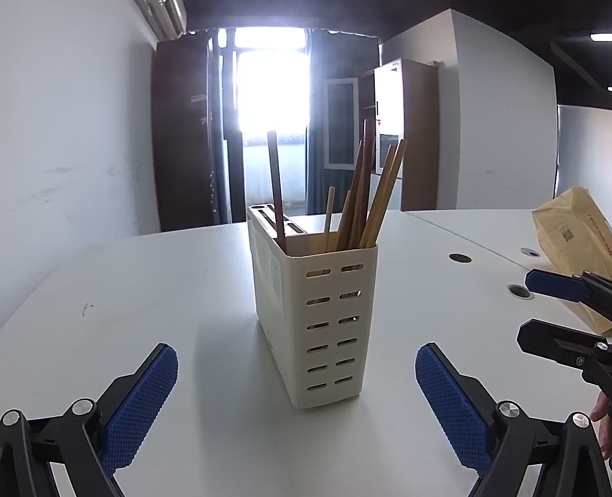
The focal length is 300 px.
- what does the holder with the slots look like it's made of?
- it looks like it's made of plastic.
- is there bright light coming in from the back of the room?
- yes, through the window
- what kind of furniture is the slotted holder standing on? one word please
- table
- closest to cam between point (117,315) and the spot at pixel (205,454)?
- The spot at pixel (205,454)
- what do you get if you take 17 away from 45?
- 45 minus 17 is 28.
- How far does the cream slotted utensil holder at pixel (316,314) lie from the point of view of this shot?
- 9.0 in
